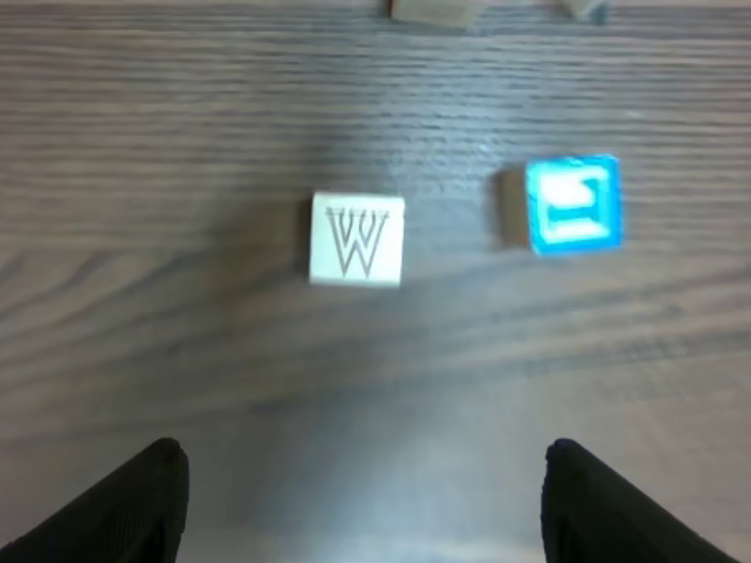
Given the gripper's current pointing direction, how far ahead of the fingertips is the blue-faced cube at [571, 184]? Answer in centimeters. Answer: 10.0 centimetres.
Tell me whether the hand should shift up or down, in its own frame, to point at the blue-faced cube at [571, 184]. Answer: Up.
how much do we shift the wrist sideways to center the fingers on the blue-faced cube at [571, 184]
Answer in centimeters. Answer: 7.0 centimetres right.
